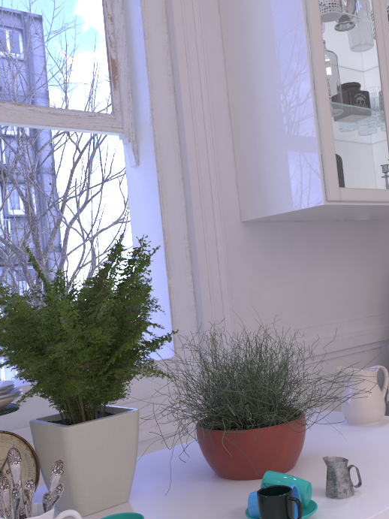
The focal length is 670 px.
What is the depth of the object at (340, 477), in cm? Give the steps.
Edges: (340, 457), (340, 498)
Real size ~ 7.6 cm
Size in the image = 498 - 457 = 41 px
Depth = focal length * real size / size in the image = 670 * 7.6 / 41 = 124.2 cm
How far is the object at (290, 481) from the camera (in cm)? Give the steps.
Edges: (263, 476), (311, 497)
Real size ~ 8.9 cm
Size in the image = sqrt((311 - 263)**2 + (497 - 476)**2) = 52 px
Depth = focal length * real size / size in the image = 670 * 8.9 / 52 = 114.7 cm
